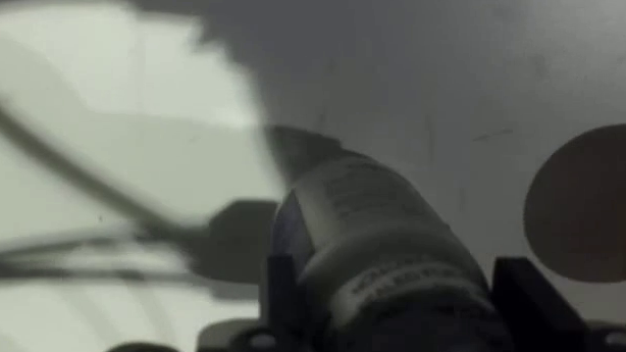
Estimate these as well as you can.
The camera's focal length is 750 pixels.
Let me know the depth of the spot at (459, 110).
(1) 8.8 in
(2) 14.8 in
(1)
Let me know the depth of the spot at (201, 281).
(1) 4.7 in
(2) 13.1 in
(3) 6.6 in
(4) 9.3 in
(4)
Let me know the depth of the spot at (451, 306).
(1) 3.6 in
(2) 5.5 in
(2)
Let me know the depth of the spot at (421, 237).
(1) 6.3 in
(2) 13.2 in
(1)
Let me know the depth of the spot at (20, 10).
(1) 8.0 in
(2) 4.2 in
(1)
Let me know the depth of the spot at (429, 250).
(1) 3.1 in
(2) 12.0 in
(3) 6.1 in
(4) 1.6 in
(3)
